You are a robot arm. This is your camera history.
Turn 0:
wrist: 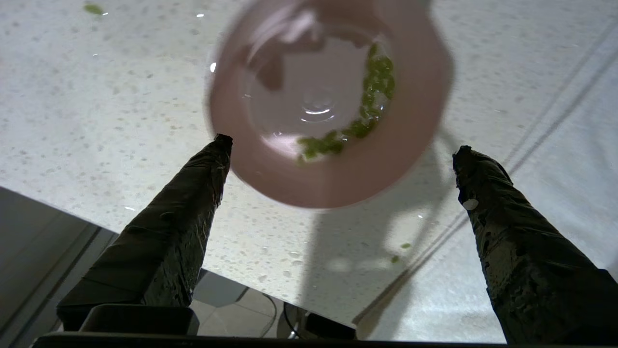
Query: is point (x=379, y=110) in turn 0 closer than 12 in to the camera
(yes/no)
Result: Yes
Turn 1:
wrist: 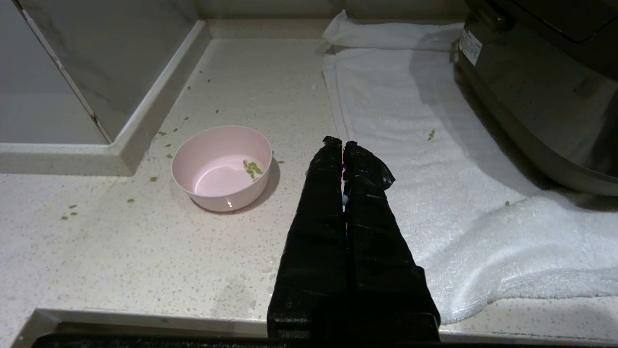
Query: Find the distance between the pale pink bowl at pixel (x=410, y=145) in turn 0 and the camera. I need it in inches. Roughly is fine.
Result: 7 in
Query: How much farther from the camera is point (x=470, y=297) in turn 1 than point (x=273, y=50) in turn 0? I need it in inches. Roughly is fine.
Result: 5 in
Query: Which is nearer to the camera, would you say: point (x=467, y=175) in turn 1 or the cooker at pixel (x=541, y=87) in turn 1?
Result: The cooker at pixel (x=541, y=87) in turn 1
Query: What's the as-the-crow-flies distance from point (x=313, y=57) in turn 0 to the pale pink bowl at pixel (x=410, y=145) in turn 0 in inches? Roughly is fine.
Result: 3 in
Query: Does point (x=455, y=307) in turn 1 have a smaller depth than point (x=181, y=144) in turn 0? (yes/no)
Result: No
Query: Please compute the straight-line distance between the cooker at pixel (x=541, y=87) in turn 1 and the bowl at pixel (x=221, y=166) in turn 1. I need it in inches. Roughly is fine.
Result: 15 in
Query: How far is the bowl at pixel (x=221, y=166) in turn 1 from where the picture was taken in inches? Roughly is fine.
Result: 16 in
